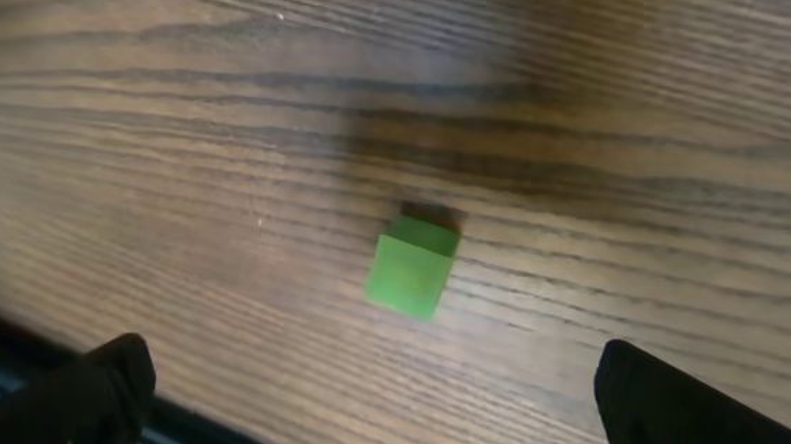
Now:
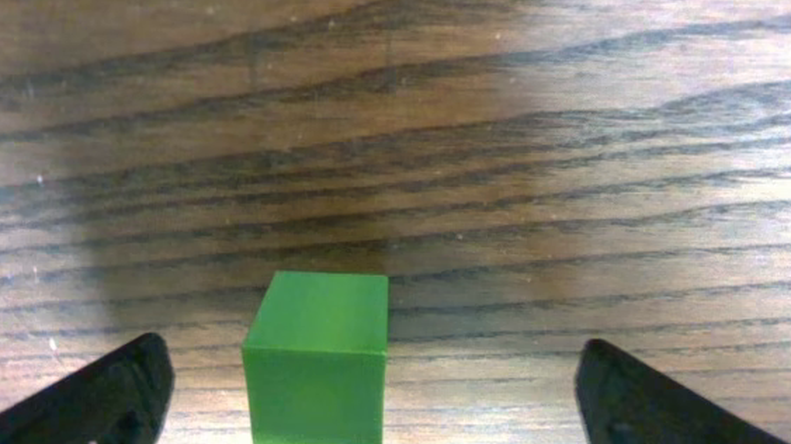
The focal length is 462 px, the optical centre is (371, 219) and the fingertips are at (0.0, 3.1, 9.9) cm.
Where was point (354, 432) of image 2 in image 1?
[422, 300]
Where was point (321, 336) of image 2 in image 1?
[421, 243]
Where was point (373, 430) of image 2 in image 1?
[432, 304]
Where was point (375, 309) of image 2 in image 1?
[451, 243]
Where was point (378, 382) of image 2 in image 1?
[442, 280]
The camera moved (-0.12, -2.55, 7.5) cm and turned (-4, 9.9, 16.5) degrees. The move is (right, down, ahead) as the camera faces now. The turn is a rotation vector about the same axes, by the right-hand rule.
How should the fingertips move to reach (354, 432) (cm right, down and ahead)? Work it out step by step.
Same point in image 1: (422, 300)
Lens distortion: small
With the camera's turn undone = (422, 300) rotated by (4, -9.9, -16.5) degrees = (359, 261)
Disparity in y = 261 − 432 = -171 px
Pixels from centre = 261 − 219 = 42 px
Depth = (focal length × move down − pixels from centre × move ahead) / disparity = (462 × (-2.55) − 42 × 7.5) / (-171) = (-1178.1 − 315) / (-171) = -1493.1 / (-171) = 8.7 cm
Right of the camera = (x − centre x) × depth / focal length = (354 − 371) × 8.7 / 462 = -0.3 cm
Down from the camera = (y − centre y) × depth / focal length = (432 − 219) × 8.7 / 462 = 4.0 cm
From the fingertips = (right, down, depth) − fingertips = (-0.3, 4.0, 8.7) − (0.0, 3.1, 9.9) = (-0.3, 0.9, -1.2) cm
Is that point where the fingertips would close? yes
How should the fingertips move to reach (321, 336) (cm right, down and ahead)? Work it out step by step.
Same point in image 1: (421, 243)
Lens distortion: small
With the camera's turn undone = (421, 243) rotated by (4, -9.9, -16.5) degrees = (342, 207)
Disparity in y = 207 − 336 = -129 px
Pixels from centre = 207 − 219 = -12 px
Depth = (focal length × move down − pixels from centre × move ahead) / disparity = (462 × (-2.55) − (-12) × 7.5) / (-129) = (-1178.1 − (-90)) / (-129) = -1088.1 / (-129) = 8.4 cm
Right of the camera = (x − centre x) × depth / focal length = (321 − 371) × 8.4 / 462 = -0.9 cm
Down from the camera = (y − centre y) × depth / focal length = (336 − 219) × 8.4 / 462 = 2.1 cm
From the fingertips = (right, down, depth) − fingertips = (-0.9, 2.1, 8.4) − (0.0, 3.1, 9.9) = (-0.9, -1.0, -1.5) cm
Is that point where the fingertips would close? maybe
